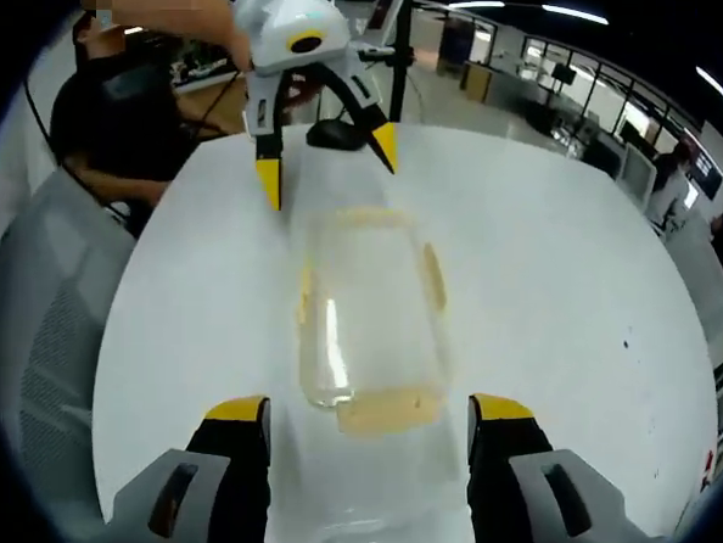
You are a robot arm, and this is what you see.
Work out whether point 447,88 or point 241,404 is the more distant one. Point 447,88
Can you see whether point 345,219 or point 320,488 is farther from the camera? Point 345,219
camera to point 548,264 distance pls
(in inches) ~9.7 inches
Is the separation between point 442,104 and the camera under 200 inches? Yes or no? Yes
Estimate the camera's range to point 282,362. (in inches) ~6.8 inches
If you measured straight from point 282,362 to point 442,104 with a ruler, what would you get, in inches? ~149.9 inches
